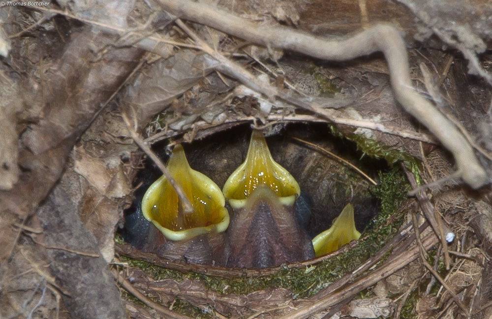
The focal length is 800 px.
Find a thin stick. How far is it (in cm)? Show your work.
Pixel: (317, 119)
Edges: (148, 137), (435, 141)
Apparent size = √((435 − 148)² + (141 − 137)²) = 287 px
Actual size ≈ 6.0 cm
Depth = focal length × actual size ÷ apparent size = 800 × 6.0 ÷ 287 = 16.7 cm
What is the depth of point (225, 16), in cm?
15.0
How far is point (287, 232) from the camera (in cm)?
22.3
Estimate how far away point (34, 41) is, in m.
0.164
